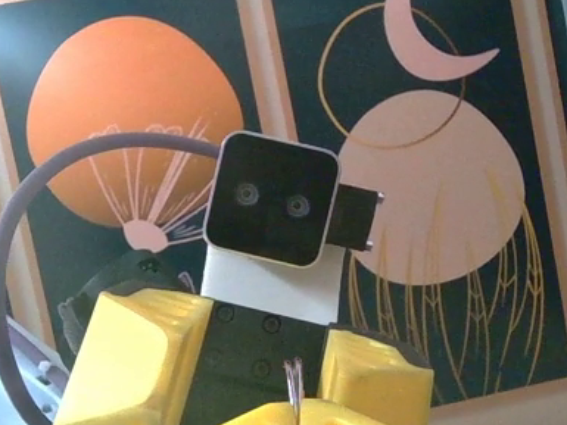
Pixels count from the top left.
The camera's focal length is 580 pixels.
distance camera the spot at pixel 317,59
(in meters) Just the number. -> 0.739
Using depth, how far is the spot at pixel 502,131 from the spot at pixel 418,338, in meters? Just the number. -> 0.294
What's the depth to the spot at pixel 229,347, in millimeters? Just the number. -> 191
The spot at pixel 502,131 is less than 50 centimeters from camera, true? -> no
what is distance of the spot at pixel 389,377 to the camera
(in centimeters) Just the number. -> 12.6
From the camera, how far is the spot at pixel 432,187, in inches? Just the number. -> 29.8
